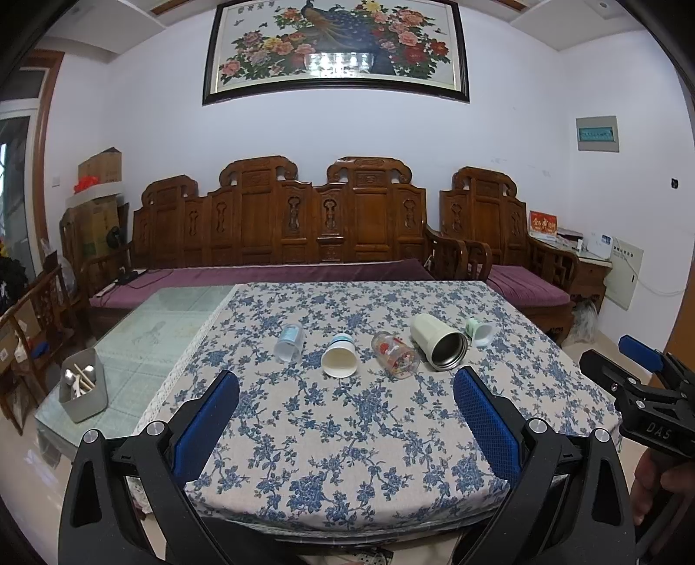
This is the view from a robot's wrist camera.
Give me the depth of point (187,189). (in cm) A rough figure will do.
150 cm
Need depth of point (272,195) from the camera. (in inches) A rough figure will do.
60 in
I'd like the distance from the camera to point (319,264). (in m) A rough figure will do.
1.56 m
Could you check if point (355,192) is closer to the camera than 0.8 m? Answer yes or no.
No
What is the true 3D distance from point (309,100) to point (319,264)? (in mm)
1077 mm
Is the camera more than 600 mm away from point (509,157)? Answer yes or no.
Yes
